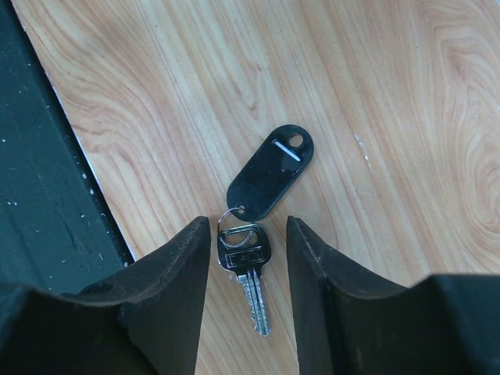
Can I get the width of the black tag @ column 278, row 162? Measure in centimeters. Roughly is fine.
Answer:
About 2 centimeters
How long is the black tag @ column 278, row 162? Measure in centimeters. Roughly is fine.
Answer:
About 5 centimeters
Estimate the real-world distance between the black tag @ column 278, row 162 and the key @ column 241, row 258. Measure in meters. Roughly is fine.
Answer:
About 0.05 meters
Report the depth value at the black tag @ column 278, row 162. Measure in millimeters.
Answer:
About 151 millimeters
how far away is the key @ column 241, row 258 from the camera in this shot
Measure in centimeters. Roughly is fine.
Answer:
About 15 centimeters
